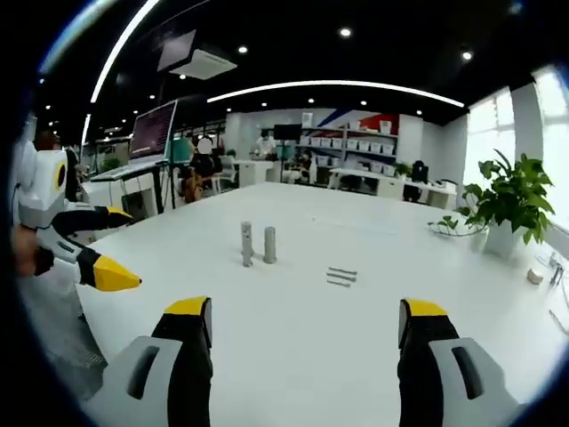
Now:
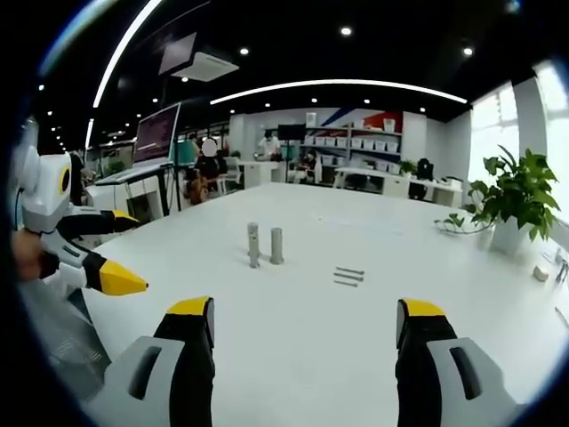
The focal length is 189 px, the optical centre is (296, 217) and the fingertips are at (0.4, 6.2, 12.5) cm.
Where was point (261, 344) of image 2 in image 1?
[256, 344]
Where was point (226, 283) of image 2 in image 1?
[221, 283]
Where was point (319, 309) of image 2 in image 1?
[313, 309]
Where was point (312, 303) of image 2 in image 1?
[305, 304]
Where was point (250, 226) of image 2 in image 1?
[243, 225]
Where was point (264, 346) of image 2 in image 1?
[258, 346]
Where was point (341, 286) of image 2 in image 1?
[334, 287]
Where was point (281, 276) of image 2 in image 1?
[275, 275]
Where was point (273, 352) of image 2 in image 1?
[267, 353]
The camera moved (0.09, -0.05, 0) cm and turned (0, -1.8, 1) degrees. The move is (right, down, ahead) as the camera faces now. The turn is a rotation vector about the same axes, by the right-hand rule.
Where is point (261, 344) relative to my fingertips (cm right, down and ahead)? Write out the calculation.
In image 1: (256, 344)
Lens distortion: too large to triangulate
Estimated depth ≈ 17.2 cm
Right of the camera ≈ -3.8 cm
Down from the camera ≈ 14.2 cm
From the fingertips = (right, down, depth) − fingertips = (-3.8, 14.2, 17.2) − (0.4, 6.2, 12.5) = (-4.2, 8.0, 4.7) cm
If I closed now, would that point be between the fingertips? no
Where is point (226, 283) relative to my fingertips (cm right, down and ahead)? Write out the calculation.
In image 1: (221, 283)
Lens distortion: small
Corrected for the turn = (221, 283) rotated by (0, 1.8, -1) degrees = (229, 283)
Disparity in x = 229 − 226 = 3 px, too small to triangulate
Estimated depth ≈ 27.1 cm
Right of the camera ≈ -11.1 cm
Down from the camera ≈ 10.5 cm
From the fingertips = (right, down, depth) − fingertips = (-11.1, 10.5, 27.1) − (0.4, 6.2, 12.5) = (-11.5, 4.3, 14.6) cm
If I closed now, would that point be between the fingertips? no
